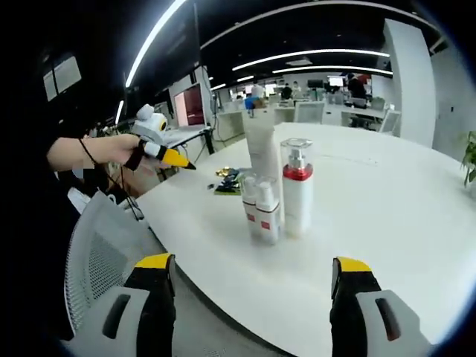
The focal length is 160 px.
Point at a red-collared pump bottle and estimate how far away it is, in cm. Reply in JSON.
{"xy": [298, 185], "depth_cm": 20.4}
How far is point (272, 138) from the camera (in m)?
0.21
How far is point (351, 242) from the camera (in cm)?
21.9
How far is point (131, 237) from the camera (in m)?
0.25
